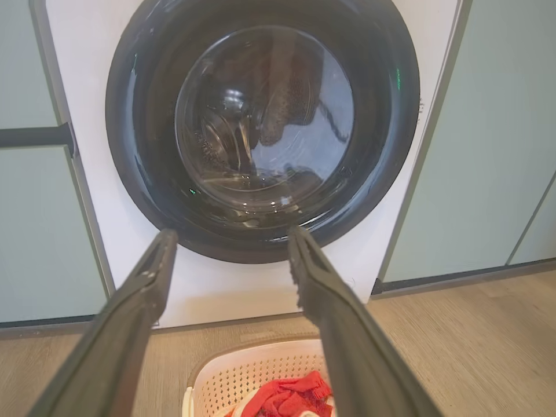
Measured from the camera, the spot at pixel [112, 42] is 34.8 cm away.
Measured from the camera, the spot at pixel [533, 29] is 53.8 cm away.
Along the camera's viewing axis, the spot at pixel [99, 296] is 55.2 cm out.
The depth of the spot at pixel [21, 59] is 32.3 cm.
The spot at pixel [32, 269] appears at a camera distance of 47.7 cm.
